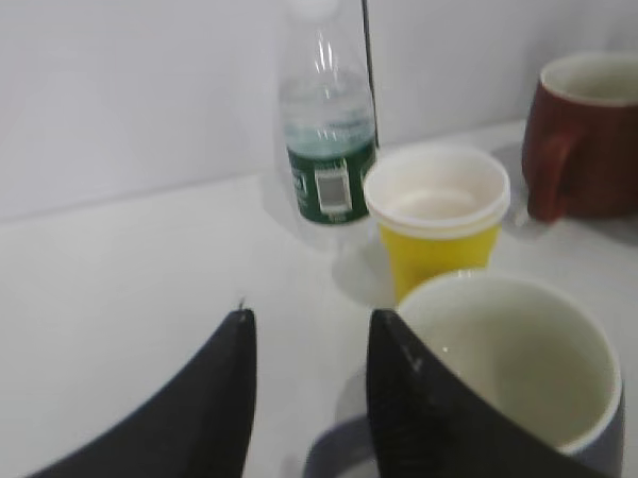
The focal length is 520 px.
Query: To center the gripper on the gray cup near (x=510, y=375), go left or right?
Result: Right
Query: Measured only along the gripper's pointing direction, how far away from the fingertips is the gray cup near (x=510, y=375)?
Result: 86 millimetres
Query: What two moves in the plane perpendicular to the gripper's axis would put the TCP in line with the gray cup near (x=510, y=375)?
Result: 88 millimetres to the right, 71 millimetres down
